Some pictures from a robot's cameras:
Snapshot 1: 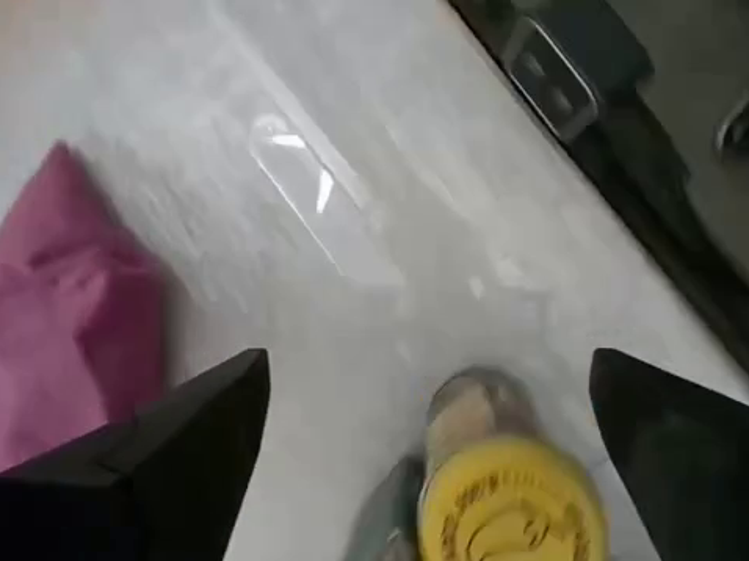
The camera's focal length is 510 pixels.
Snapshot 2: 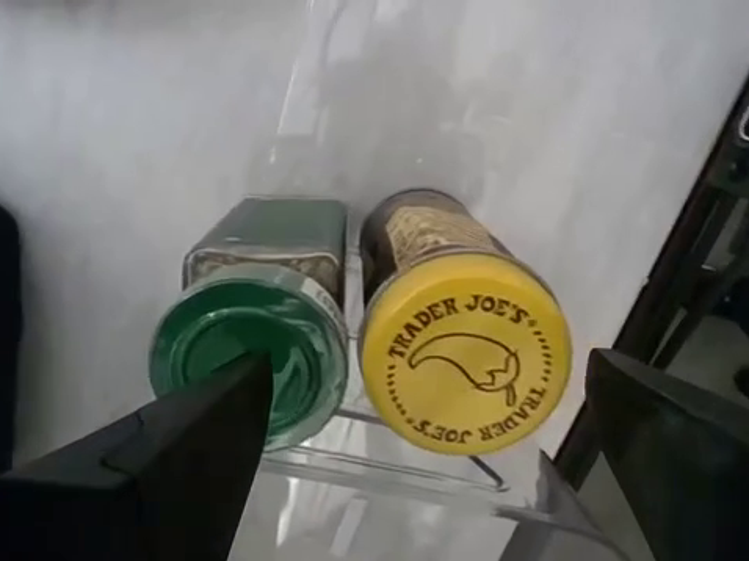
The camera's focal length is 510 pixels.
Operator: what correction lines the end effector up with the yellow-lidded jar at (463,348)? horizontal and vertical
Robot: right: 0.6 cm / up: 0.3 cm
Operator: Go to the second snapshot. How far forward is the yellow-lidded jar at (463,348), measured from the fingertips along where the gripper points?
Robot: 0.6 cm
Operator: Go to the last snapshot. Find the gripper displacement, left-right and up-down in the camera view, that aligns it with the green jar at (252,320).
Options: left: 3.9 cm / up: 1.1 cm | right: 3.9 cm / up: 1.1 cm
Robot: left: 3.9 cm / up: 1.1 cm
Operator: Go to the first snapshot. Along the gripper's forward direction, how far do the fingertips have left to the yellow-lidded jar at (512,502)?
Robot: 0.7 cm
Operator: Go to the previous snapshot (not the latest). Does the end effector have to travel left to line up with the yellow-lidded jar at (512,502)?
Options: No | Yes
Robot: No
